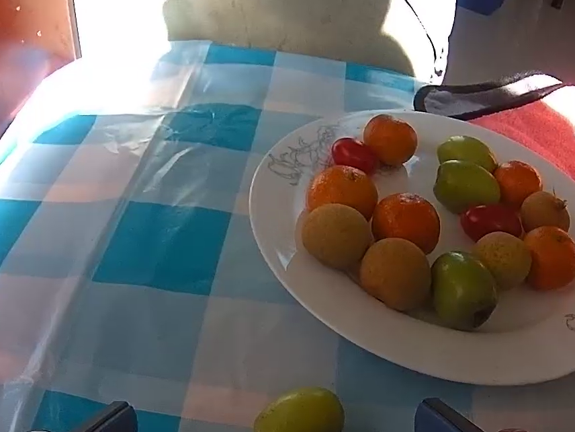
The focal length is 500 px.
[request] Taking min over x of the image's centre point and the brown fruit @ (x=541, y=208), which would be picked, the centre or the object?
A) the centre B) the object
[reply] A) the centre
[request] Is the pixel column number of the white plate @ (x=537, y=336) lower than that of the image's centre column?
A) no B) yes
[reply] A) no
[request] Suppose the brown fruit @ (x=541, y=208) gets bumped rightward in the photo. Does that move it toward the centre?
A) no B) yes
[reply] A) no
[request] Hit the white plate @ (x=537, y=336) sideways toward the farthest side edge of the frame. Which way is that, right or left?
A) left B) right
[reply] A) left
